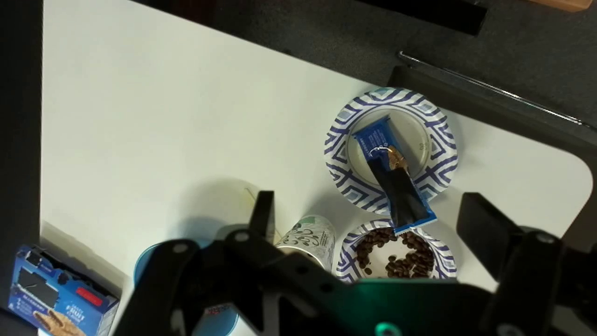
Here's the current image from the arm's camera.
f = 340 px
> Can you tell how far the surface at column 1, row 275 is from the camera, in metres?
0.732 m
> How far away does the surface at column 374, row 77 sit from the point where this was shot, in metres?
1.179 m
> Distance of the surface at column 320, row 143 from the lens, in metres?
0.451 m
